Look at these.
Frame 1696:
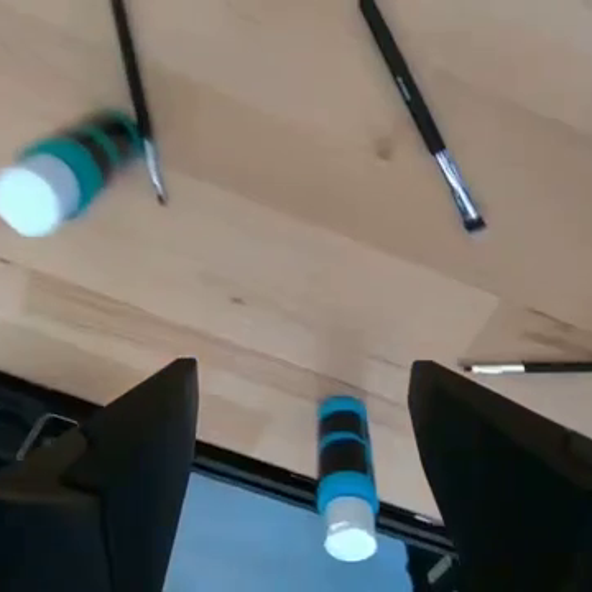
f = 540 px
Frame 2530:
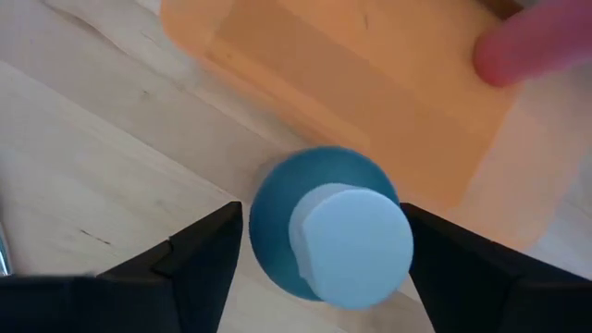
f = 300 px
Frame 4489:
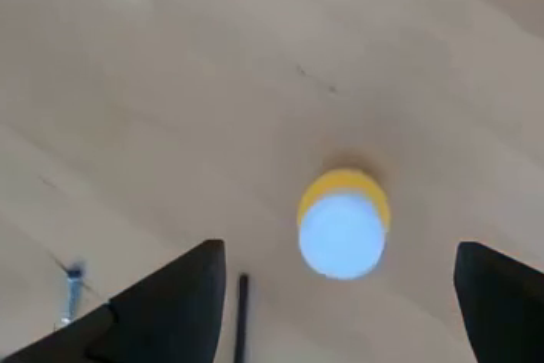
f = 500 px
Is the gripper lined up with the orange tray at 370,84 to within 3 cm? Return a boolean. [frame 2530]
false
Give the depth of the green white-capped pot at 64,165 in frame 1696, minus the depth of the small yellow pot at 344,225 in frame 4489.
5.1 cm
